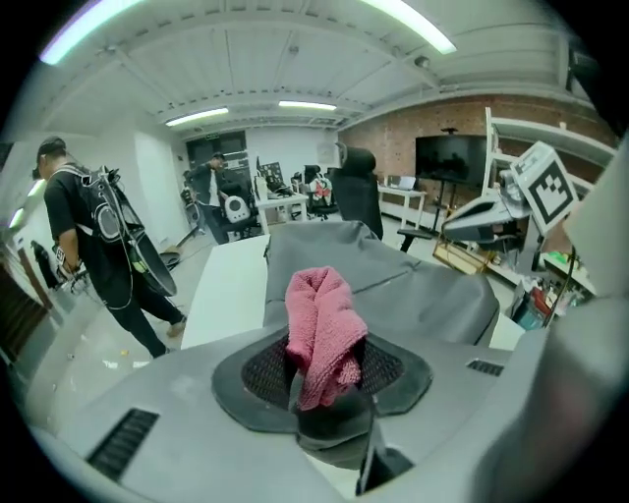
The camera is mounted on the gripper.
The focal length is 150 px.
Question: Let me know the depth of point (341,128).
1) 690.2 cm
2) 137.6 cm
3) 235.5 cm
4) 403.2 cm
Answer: 4

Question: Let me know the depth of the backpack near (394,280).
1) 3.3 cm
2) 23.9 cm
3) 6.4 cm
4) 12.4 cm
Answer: 2

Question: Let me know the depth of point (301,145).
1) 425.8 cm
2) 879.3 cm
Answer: 1

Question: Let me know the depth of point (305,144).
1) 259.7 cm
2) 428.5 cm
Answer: 2

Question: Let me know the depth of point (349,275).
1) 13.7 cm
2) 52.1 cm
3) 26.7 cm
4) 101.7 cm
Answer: 3

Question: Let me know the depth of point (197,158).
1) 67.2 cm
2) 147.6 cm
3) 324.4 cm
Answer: 3

